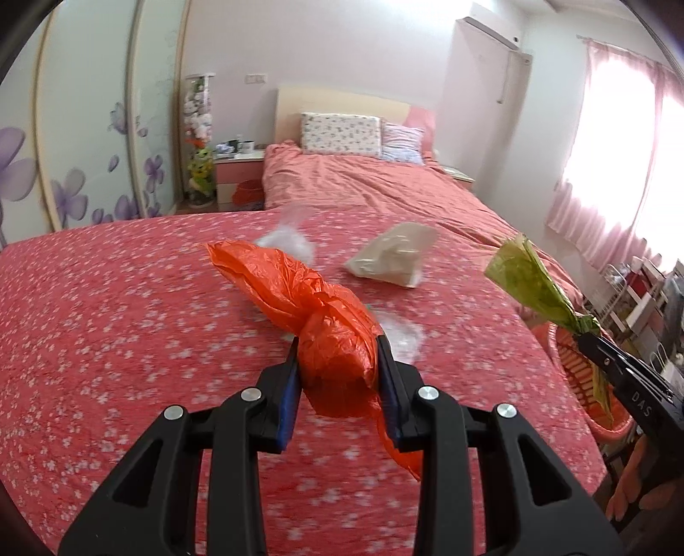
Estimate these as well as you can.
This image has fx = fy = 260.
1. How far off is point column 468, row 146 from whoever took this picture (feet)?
8.2 ft
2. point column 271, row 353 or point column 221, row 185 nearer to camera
Point column 271, row 353
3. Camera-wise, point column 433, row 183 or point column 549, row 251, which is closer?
Point column 433, row 183
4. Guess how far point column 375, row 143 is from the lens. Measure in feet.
6.6 ft
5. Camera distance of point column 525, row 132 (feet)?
7.0 ft
